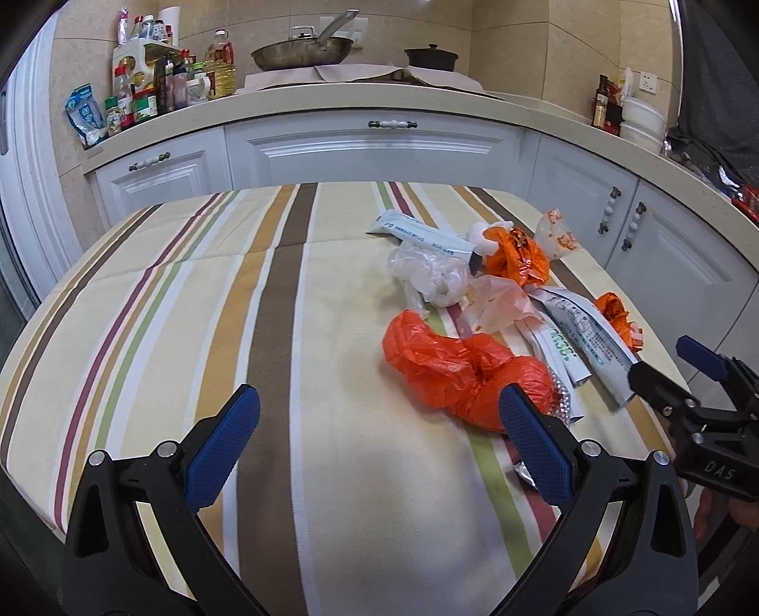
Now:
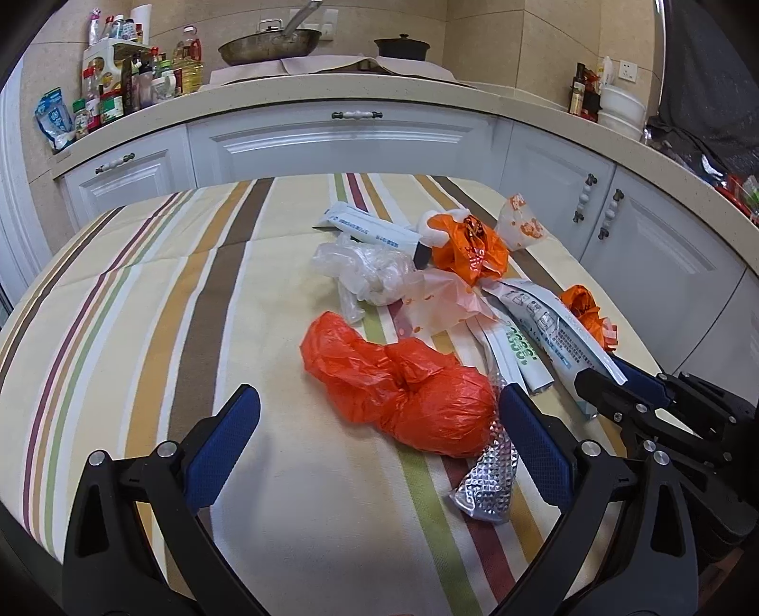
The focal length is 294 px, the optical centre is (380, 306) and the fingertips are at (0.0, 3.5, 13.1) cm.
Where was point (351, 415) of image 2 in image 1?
[431, 400]
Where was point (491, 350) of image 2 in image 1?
[539, 347]
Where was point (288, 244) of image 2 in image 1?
[345, 247]
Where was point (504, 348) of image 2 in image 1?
[550, 346]
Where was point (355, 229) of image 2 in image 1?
[411, 236]
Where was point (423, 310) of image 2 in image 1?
[484, 311]
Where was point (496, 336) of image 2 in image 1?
[543, 336]
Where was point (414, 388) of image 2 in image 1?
[488, 375]
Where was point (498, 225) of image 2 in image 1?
[536, 237]
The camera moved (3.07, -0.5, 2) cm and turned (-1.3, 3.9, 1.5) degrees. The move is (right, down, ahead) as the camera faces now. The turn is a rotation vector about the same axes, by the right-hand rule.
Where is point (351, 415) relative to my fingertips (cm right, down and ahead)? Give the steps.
Same point in image 1: (431, 400)
Lens distortion: too large to triangulate
Estimated depth ≈ 12.7 cm
Right of the camera ≈ -1.4 cm
Down from the camera ≈ 5.0 cm
From the fingertips = (right, down, depth) - fingertips = (-1.4, 5.0, 12.7) - (0.0, 3.5, 13.1) = (-1.4, 1.5, -0.4) cm
Would the fingertips close on that exact spot? maybe
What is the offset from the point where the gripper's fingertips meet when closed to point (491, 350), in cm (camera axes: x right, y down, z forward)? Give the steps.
Same point in image 1: (539, 347)
Lens distortion: too large to triangulate
Estimated depth ≈ 16.7 cm
Right of the camera ≈ 6.7 cm
Down from the camera ≈ 2.7 cm
From the fingertips = (right, down, depth) - fingertips = (6.7, 2.7, 16.7) - (0.0, 3.5, 13.1) = (6.7, -0.8, 3.6) cm
Would the fingertips close on that exact spot? no
